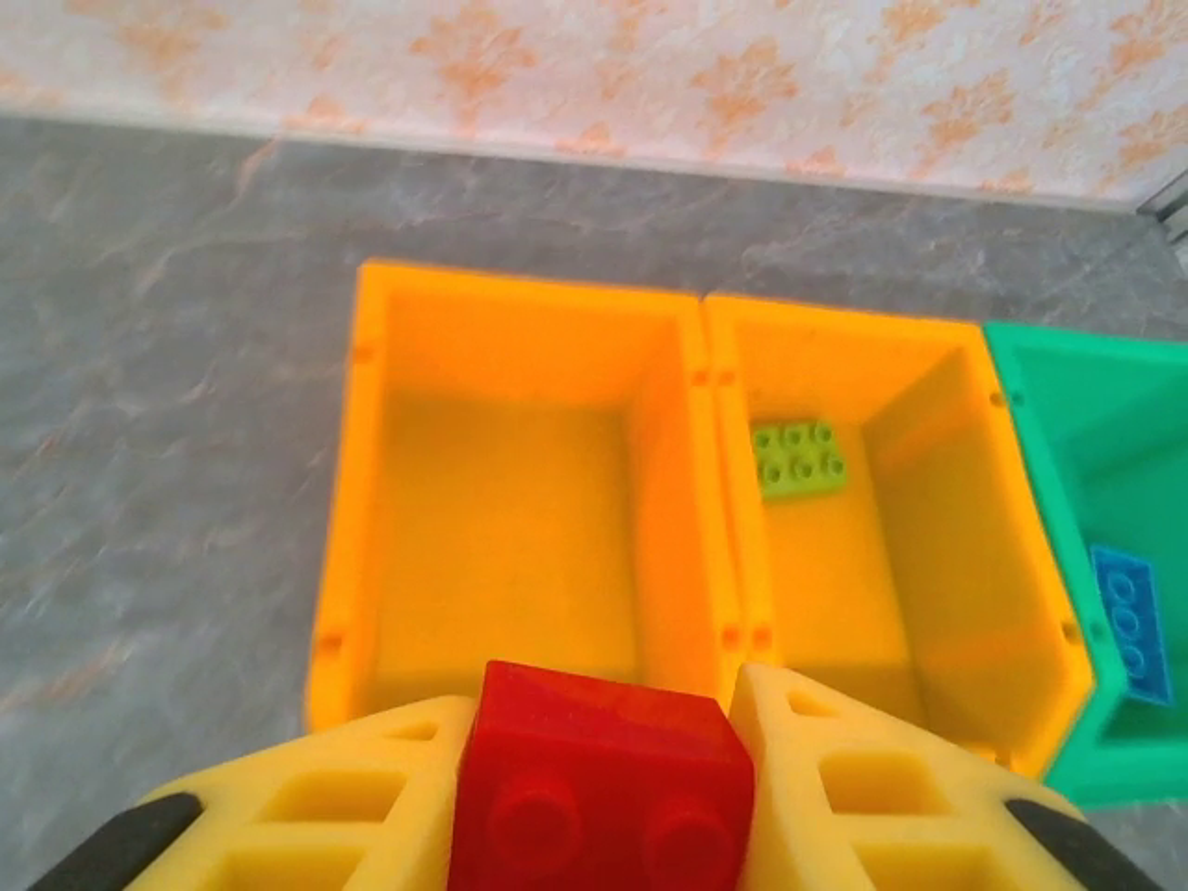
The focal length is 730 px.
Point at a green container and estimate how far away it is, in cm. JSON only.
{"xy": [1094, 464], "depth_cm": 36.2}
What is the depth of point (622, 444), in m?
0.315
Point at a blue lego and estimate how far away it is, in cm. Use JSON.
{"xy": [1127, 619], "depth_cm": 31.6}
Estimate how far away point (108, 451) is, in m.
0.274
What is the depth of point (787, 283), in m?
0.385
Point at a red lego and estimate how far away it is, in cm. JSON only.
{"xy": [604, 771], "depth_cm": 7.0}
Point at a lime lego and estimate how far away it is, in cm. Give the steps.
Position in the image: (800, 455)
Edges: (794, 421), (806, 496)
Size in the image = √((806 - 794)² + (496 - 421)²) = 76 px
Actual size ≈ 3.4 cm
Distance = focal length × actual size / size in the image = 730 × 3.4 / 76 = 32.7 cm
